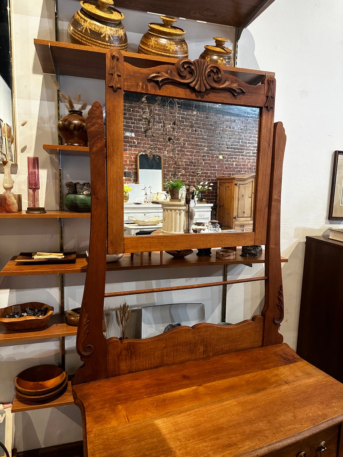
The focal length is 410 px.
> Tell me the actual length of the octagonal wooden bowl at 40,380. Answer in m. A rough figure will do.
I'd put the octagonal wooden bowl at 40,380 at 0.3 meters.
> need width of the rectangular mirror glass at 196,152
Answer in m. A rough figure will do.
Best guess: 0.6 meters.
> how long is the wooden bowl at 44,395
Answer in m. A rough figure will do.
Around 0.2 meters long.
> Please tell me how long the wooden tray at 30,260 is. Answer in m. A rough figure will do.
I'd guess 0.3 meters.
